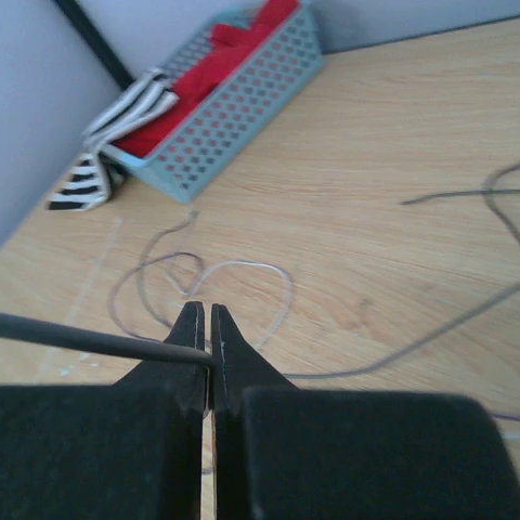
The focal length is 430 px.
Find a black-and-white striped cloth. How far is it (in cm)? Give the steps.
Location: (112, 173)
Edge pixels: (69, 210), (160, 71)
Size in pixels = √((160 - 69)² + (210 - 71)²) = 166 px
Physical size ≈ 25.7 cm
Depth = focal length · physical size / size in pixels = 430 · 25.7 / 166 = 66.6 cm
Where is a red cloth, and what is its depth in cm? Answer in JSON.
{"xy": [232, 42], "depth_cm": 61.4}
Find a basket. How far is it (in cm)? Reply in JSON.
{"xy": [242, 105], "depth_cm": 50.8}
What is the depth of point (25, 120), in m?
0.811
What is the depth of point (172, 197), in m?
0.552
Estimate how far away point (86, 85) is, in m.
0.881
